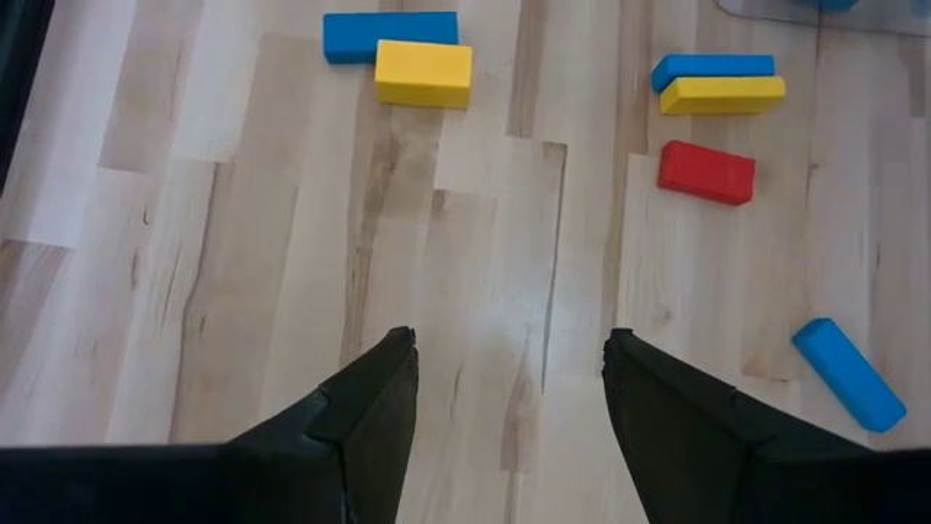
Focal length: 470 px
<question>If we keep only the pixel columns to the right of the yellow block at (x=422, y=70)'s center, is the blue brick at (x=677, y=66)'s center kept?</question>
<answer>Yes.</answer>
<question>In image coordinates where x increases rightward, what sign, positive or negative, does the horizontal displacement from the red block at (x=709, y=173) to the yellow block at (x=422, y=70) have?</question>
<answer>Negative.</answer>
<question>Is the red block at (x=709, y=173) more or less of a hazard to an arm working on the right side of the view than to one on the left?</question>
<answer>More.</answer>
